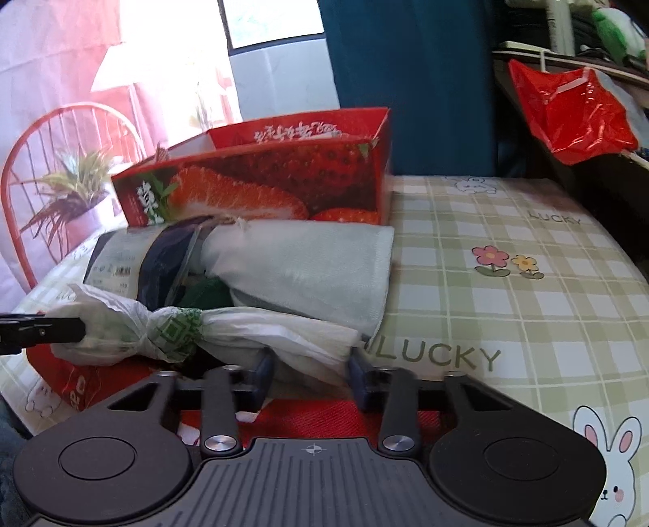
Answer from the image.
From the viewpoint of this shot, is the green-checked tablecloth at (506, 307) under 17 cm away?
no
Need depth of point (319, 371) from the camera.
approximately 13 cm
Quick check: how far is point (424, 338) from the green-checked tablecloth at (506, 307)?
approximately 8 cm
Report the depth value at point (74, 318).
approximately 15 cm
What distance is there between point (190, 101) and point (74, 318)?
approximately 87 cm
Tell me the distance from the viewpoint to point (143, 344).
approximately 14 cm
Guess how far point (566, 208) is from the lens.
approximately 33 cm
